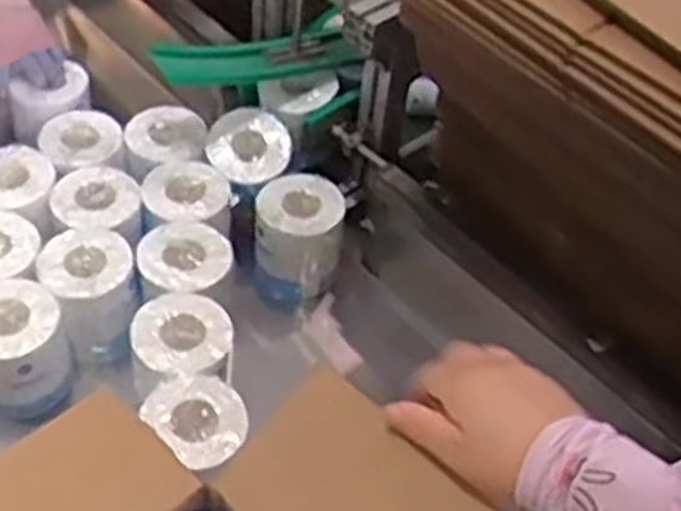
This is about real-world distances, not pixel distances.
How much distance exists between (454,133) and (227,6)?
0.52 metres

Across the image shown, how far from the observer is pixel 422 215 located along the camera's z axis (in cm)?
112.7

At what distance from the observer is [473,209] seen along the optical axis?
1.23m

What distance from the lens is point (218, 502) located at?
23.84 inches

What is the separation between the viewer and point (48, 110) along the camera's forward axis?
1.24 meters

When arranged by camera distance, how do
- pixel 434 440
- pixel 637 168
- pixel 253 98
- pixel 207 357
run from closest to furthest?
pixel 434 440, pixel 637 168, pixel 207 357, pixel 253 98

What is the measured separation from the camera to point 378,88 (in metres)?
1.21

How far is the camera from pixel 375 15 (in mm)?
1151

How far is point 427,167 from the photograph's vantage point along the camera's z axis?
1370 millimetres

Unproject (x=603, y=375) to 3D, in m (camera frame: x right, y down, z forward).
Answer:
(0.266, 0.121, 0.987)

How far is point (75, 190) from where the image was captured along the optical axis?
3.597 feet

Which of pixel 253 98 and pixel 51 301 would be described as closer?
pixel 51 301

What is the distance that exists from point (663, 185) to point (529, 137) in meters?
0.18

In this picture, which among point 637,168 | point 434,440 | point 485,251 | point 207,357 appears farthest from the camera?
point 485,251

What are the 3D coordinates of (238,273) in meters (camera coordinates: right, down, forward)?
(-0.131, 0.023, 1.237)

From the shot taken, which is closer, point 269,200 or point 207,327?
point 207,327

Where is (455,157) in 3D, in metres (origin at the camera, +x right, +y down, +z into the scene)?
(0.138, -0.118, 1.160)

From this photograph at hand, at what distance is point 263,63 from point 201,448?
54.7cm

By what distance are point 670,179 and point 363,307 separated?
61.1 centimetres

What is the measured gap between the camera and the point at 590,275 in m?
1.06

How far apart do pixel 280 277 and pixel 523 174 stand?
33.2cm

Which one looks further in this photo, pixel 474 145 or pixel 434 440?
pixel 474 145

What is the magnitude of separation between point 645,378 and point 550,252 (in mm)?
194
